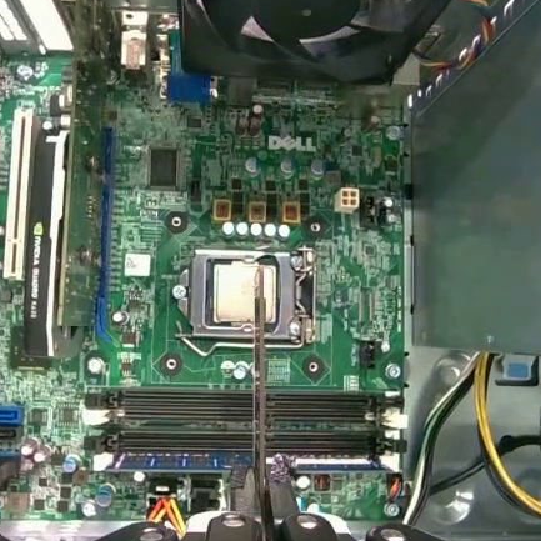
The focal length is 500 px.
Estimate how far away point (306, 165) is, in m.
0.273
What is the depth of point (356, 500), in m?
0.262
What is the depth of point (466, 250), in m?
0.224
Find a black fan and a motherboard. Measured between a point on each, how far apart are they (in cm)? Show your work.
Black fan: at (276, 33), depth ≈ 19.3 cm
Motherboard: at (135, 195), depth ≈ 26.5 cm
Difference in the image plane ≈ 8.5 cm
Depth difference = 26.5 - 19.3 = 7.2 cm
Straight-line distance = sqrt(difference in the image plane^2 + depth difference^2) = sqrt(8.5^2 + 7.2^2) = 11.1 cm
